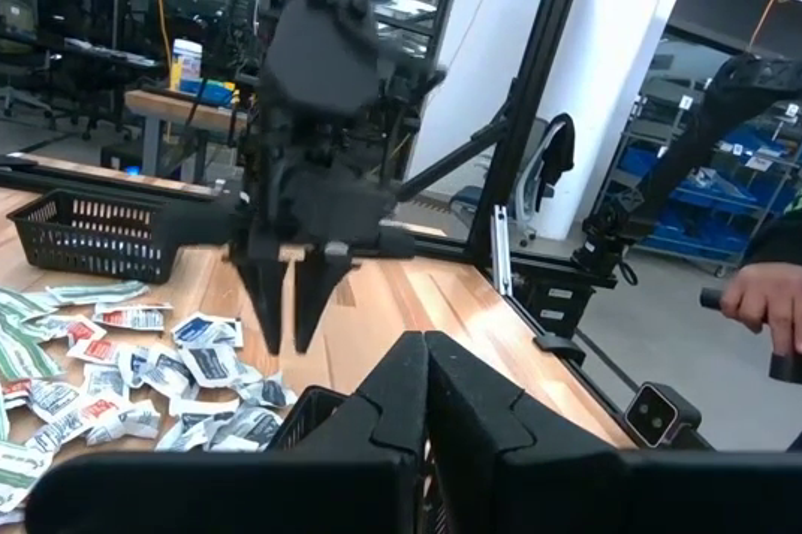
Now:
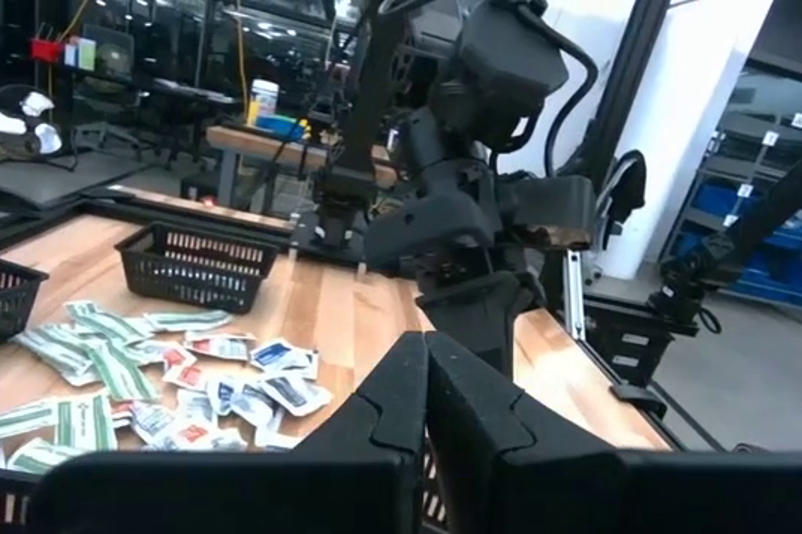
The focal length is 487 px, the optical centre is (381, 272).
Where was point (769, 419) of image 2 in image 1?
[683, 363]
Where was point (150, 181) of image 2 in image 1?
[65, 151]
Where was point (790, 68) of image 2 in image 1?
[704, 35]
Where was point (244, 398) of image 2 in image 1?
[157, 369]
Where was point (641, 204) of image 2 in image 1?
[570, 166]
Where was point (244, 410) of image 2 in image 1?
[157, 381]
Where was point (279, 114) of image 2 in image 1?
[204, 77]
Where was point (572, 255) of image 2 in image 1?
[499, 213]
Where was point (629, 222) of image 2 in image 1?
[559, 184]
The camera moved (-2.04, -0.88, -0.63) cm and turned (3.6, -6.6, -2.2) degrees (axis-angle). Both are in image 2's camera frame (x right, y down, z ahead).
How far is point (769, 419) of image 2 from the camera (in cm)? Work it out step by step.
In image 1: (683, 363)
Lens distortion: small
With the camera's turn undone = (683, 363) rotated by (-3.6, 6.6, 2.2) degrees = (768, 418)
Shift in x = 768 − 769 = -1 px, too small to triangulate
Depth ≈ 241.9 cm
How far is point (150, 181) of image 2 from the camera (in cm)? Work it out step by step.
In image 1: (65, 151)
Lens distortion: small
With the camera's turn undone = (65, 151) rotated by (-3.6, 6.6, 2.2) degrees = (147, 180)
Shift in x = 147 − 150 = -3 px, too small to triangulate
Depth ≈ 353.1 cm
